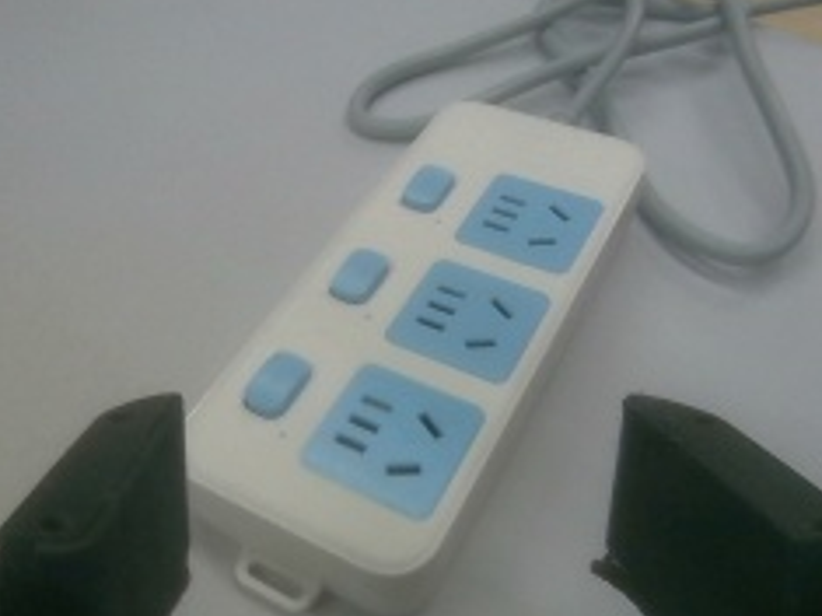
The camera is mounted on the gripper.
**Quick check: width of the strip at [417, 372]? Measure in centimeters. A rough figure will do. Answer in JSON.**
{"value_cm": 7}

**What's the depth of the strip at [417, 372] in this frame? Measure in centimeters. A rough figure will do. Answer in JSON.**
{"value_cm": 19}

